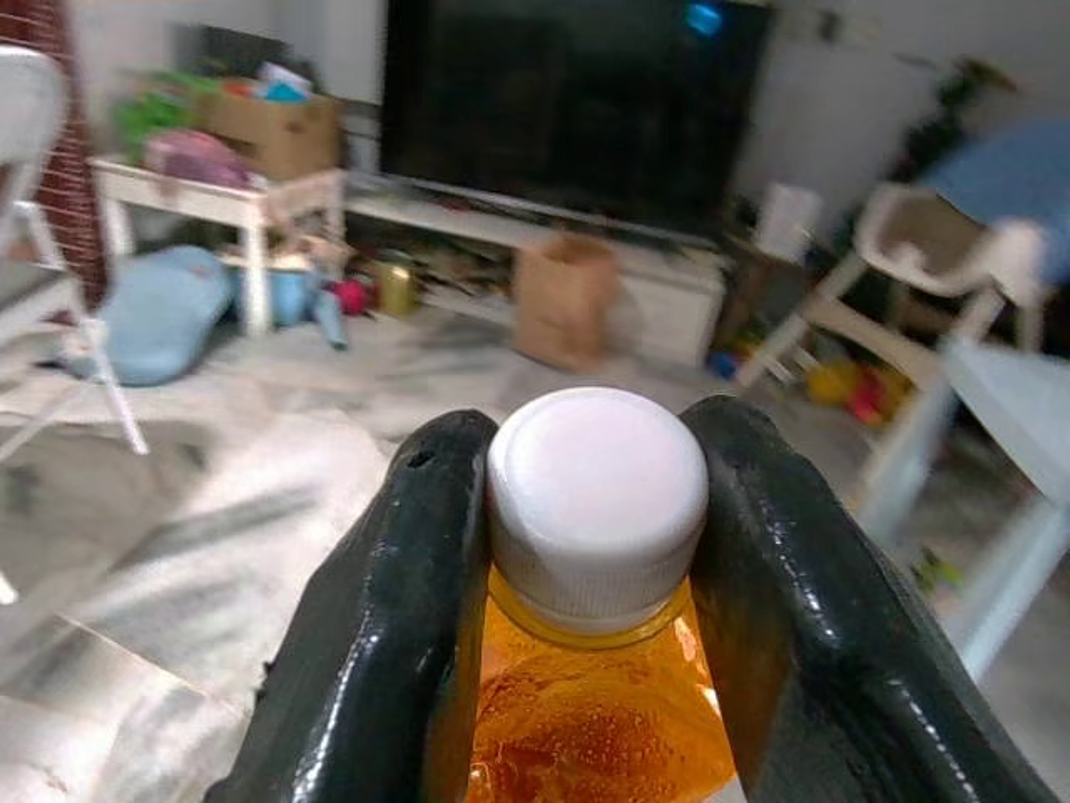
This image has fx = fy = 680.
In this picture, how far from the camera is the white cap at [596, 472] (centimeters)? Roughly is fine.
8 cm

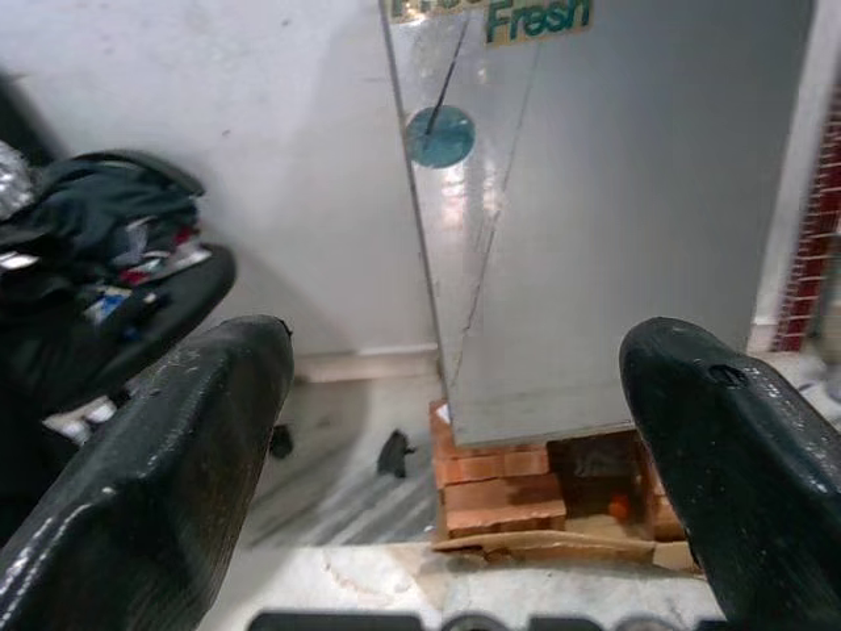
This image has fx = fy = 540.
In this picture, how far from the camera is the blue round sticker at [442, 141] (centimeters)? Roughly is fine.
60 cm

